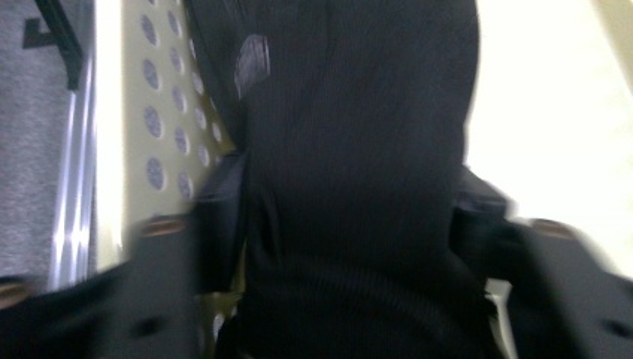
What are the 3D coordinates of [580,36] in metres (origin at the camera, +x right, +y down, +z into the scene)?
(0.129, -0.070, 0.158)

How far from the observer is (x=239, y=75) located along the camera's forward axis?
0.11 meters

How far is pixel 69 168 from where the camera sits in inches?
37.65

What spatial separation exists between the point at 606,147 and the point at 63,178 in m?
1.19

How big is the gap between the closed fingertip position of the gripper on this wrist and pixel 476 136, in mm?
81

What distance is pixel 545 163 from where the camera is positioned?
0.14m

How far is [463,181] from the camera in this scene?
9.0cm

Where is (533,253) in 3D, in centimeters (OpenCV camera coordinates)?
(4.2, 1.4, 6.3)

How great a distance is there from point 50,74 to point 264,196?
130.5cm

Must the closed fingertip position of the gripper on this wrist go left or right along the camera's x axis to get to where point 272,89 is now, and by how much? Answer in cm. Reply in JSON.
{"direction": "left", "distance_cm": 1.8}

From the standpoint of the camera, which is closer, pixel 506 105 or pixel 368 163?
pixel 368 163

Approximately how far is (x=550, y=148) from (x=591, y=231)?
0.126 feet

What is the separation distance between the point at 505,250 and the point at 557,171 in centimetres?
9.7

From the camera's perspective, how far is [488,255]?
0.08 meters

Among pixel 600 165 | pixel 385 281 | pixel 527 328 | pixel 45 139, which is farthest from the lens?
pixel 45 139

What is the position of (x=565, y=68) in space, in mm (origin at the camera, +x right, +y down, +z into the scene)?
(120, -54, 155)

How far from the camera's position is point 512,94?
0.15 meters

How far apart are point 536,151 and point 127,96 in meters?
0.16

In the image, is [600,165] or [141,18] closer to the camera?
[141,18]

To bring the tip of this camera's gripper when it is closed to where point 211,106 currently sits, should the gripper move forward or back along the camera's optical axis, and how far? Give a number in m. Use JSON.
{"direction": "forward", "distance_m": 0.021}

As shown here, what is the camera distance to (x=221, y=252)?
77 mm

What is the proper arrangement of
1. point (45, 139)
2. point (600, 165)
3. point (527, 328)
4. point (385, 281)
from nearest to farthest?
point (527, 328), point (385, 281), point (600, 165), point (45, 139)

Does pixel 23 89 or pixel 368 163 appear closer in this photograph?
pixel 368 163

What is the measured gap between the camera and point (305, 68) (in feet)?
0.34

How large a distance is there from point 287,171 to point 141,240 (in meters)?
0.04

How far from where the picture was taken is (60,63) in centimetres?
103.7

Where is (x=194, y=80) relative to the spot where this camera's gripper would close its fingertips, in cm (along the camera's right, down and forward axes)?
(-4.8, -3.1, 0.7)
